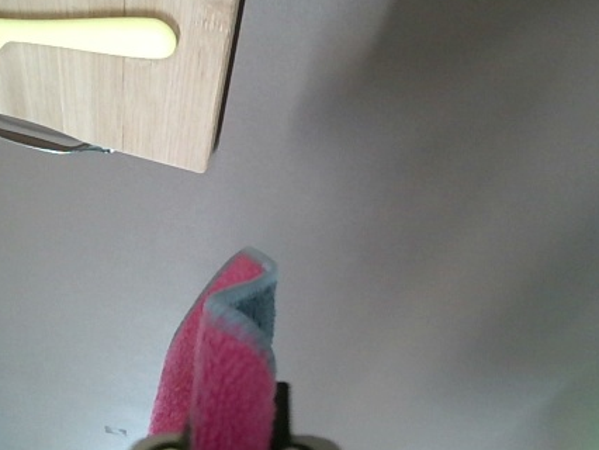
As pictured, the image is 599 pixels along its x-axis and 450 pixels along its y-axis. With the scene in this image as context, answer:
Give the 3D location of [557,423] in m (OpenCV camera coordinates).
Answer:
(0.252, 0.195, 0.538)

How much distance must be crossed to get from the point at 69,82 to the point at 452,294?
0.303m

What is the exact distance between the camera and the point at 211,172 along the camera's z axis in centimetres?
35.8

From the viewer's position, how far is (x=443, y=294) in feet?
1.371

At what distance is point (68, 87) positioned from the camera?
0.309 meters

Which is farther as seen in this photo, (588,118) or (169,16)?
(588,118)

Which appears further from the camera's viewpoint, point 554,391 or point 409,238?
point 554,391

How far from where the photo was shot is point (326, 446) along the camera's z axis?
0.125 m

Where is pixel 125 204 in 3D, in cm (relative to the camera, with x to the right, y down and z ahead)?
(-12.6, -1.5, 39.2)

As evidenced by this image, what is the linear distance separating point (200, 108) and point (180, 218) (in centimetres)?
10.9

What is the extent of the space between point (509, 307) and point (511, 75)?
0.201m

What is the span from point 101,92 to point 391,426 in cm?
45.6

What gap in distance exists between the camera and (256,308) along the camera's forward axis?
0.140m

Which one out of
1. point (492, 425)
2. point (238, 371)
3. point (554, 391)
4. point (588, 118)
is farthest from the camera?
point (492, 425)

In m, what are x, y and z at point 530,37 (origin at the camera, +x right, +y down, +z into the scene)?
(0.114, -0.092, 0.268)

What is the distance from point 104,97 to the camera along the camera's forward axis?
311 mm

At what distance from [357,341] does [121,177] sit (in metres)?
0.243

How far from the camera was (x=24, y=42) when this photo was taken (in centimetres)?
29.0

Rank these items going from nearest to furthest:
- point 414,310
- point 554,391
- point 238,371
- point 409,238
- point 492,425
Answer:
1. point 238,371
2. point 409,238
3. point 414,310
4. point 554,391
5. point 492,425

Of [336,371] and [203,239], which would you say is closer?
[203,239]

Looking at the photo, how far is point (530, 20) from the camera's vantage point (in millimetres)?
263

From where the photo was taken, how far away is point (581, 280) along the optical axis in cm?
38.7

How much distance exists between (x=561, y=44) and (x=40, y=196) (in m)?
0.352
